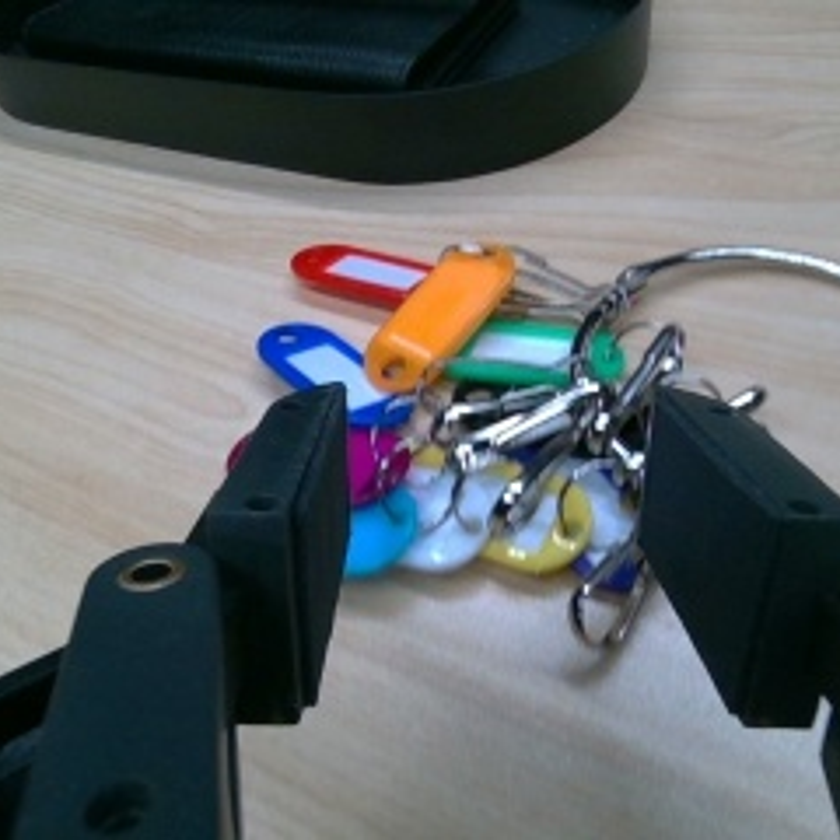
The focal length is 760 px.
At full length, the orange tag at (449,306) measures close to 48 millimeters.
